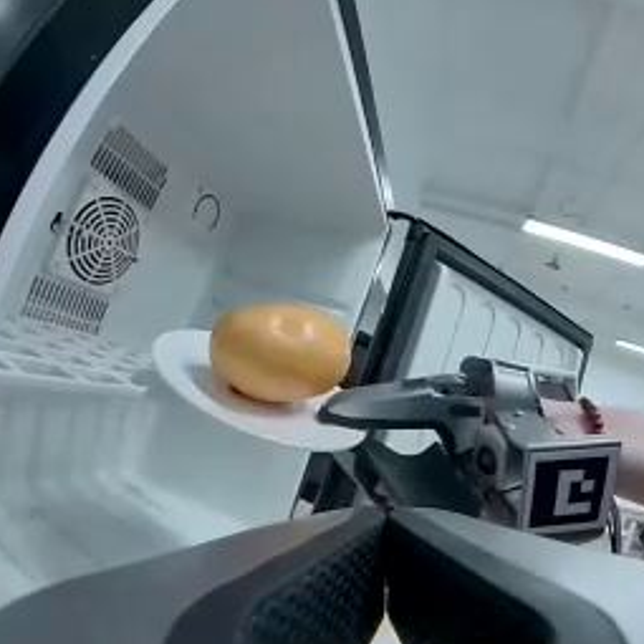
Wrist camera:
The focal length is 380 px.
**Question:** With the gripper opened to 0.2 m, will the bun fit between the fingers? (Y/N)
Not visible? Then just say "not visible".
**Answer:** Y

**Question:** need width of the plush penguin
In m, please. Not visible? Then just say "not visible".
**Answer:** not visible

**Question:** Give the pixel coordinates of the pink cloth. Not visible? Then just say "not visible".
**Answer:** not visible

